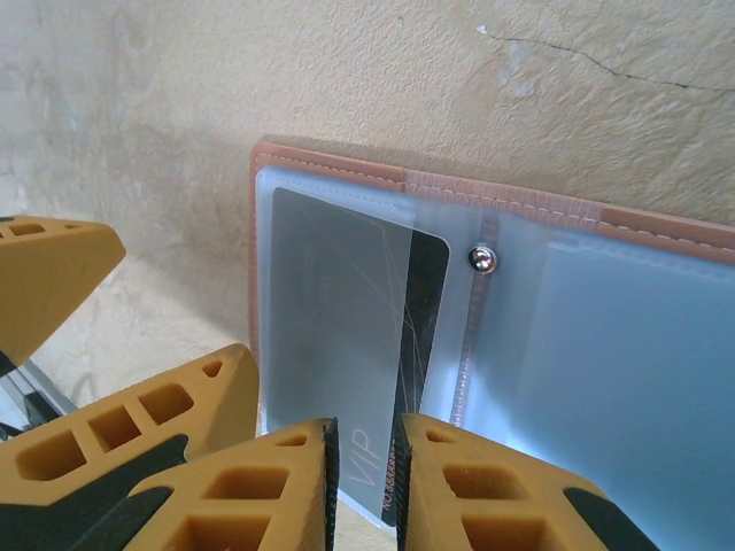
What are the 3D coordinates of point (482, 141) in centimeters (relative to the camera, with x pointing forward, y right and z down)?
(9.8, 2.6, -2.8)

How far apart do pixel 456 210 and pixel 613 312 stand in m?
0.04

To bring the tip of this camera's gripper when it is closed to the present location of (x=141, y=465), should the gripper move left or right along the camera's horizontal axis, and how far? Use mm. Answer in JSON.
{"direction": "left", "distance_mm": 45}

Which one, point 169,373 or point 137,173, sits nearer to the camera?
point 169,373

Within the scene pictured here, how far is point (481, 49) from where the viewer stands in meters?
0.09

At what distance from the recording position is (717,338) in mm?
77

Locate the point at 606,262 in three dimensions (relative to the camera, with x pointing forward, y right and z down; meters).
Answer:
(0.086, 0.046, -0.002)

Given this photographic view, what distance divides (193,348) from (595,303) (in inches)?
6.67

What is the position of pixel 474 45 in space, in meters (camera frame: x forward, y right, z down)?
(0.094, 0.023, -0.047)

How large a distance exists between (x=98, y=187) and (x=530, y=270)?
21.7 cm

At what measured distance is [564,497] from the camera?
61mm

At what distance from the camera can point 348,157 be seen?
0.12 metres

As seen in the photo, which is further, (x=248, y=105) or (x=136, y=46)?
(x=136, y=46)

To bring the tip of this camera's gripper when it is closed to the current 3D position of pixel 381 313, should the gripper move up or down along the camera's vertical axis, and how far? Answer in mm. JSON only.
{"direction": "up", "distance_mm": 24}

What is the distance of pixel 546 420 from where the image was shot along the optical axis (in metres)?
0.10

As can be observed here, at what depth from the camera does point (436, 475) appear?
67 mm

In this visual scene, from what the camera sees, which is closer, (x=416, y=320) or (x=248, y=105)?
(x=416, y=320)

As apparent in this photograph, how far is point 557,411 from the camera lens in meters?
0.10

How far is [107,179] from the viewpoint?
8.55 inches

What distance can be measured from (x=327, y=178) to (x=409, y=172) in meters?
0.03

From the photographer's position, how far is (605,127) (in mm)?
83

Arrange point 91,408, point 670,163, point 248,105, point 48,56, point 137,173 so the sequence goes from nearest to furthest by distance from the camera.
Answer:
point 670,163 < point 91,408 < point 248,105 < point 137,173 < point 48,56

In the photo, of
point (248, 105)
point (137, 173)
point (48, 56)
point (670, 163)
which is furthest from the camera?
point (48, 56)

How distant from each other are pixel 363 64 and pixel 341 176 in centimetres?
2.9

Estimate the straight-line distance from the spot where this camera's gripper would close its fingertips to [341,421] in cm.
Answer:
3.7

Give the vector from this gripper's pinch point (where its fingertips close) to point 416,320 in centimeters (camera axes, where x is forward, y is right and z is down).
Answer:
(1.4, 1.2, -2.2)

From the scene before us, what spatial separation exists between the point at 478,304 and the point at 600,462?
0.136 feet
